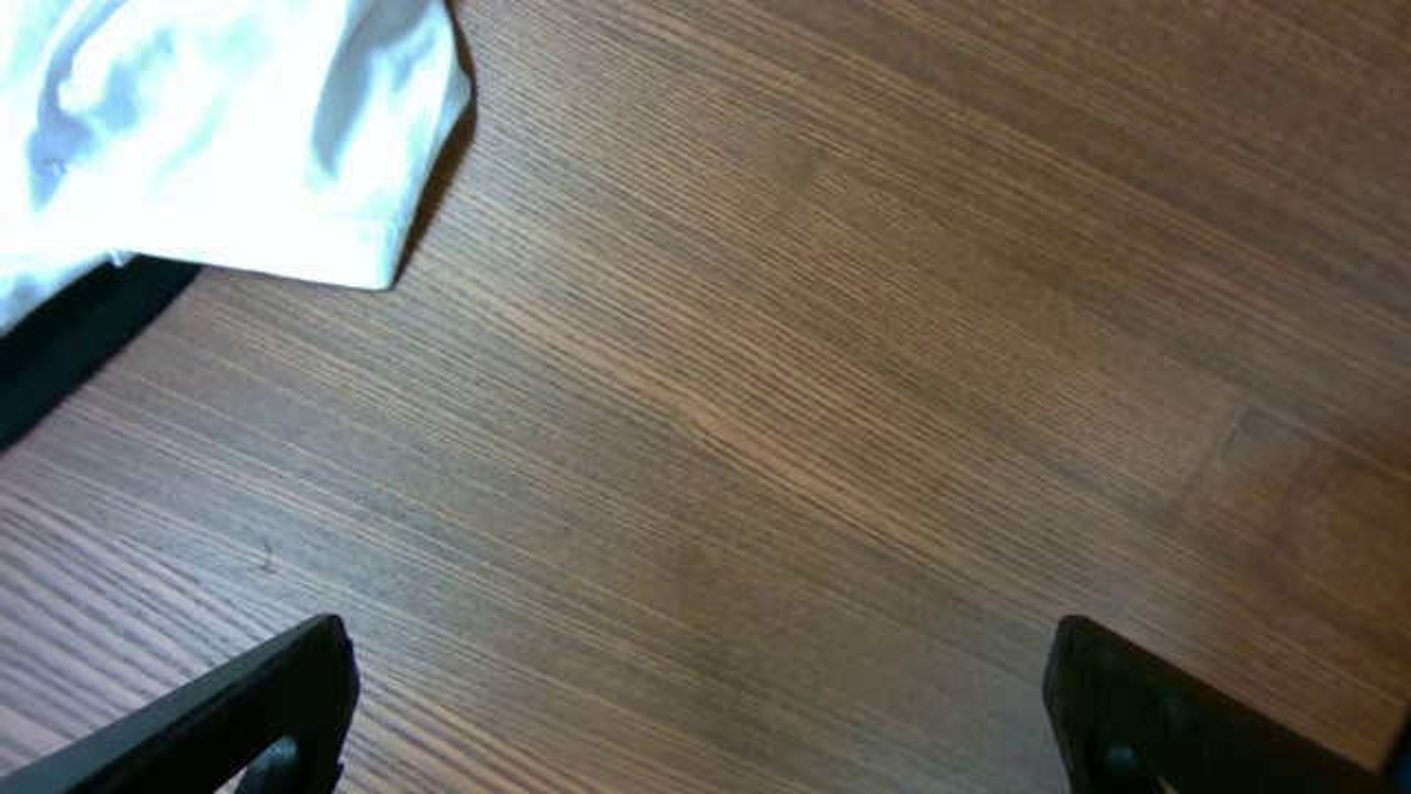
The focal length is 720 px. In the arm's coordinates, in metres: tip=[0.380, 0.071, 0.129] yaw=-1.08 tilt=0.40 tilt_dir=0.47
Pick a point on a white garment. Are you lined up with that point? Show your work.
White garment: at (228, 124)
Spot straight below the gripper: (698, 477)
Gap right in the picture ≈ -0.130 m
Gap up in the picture ≈ 0.102 m
Picture right, in the arm's axes = (cos(yaw), sin(yaw)) = (cos(-1.08), sin(-1.08)) = (0.471, -0.882)
Picture up, in the arm's axes = (-sin(yaw), cos(yaw)) = (0.882, 0.471)
Move = gap right × picture right + gap up × picture up = -0.130 × (0.471, -0.882) + 0.102 × (0.882, 0.471) = (0.029, 0.163) m
New position = tip + move = (0.380, 0.071) + (0.029, 0.163) = (0.409, 0.234) m
Distance to move = √(0.029² + 0.163²) = 0.166 m
Lined up (within 0.02 m)? 0.166 ≥ 0.02, so no
